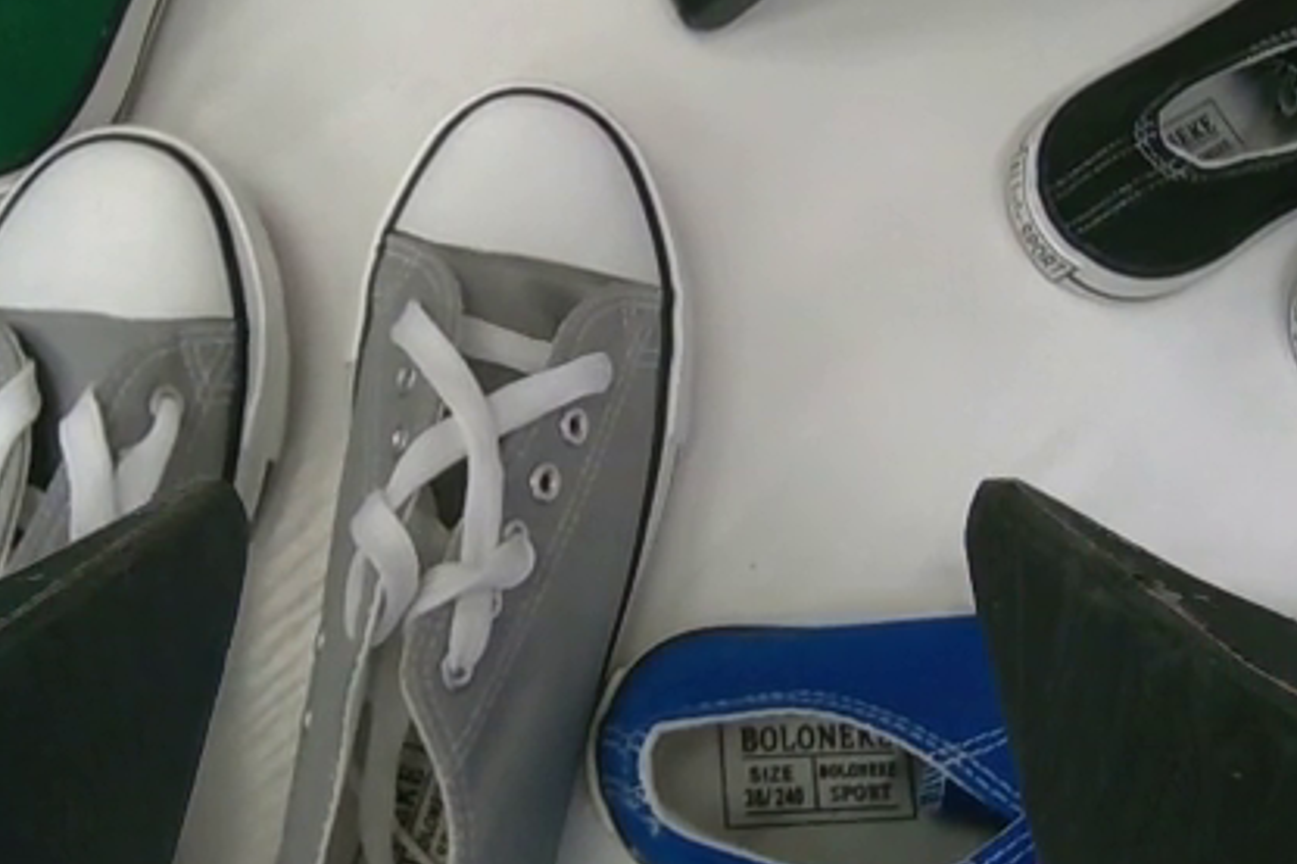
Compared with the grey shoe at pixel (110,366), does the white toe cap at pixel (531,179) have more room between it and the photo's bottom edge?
yes
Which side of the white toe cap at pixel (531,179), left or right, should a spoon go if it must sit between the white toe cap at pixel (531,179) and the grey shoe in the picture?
left
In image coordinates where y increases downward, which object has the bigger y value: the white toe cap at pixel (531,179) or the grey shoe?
the grey shoe
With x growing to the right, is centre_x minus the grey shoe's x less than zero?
no
